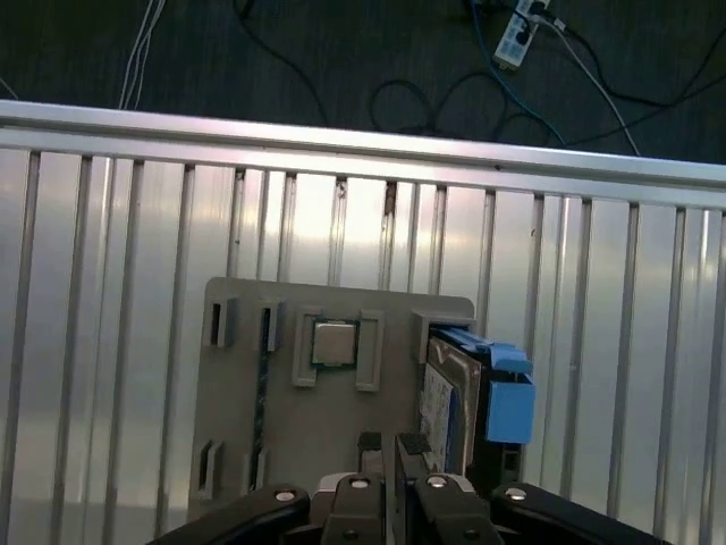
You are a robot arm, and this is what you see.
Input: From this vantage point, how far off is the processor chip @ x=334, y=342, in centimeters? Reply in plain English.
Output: In this image, the depth of the processor chip @ x=334, y=342 is roughly 34 cm.
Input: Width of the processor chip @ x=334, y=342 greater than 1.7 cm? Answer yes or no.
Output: Yes.
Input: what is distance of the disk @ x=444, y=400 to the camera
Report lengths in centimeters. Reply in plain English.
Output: The disk @ x=444, y=400 sits 26 cm from the camera.
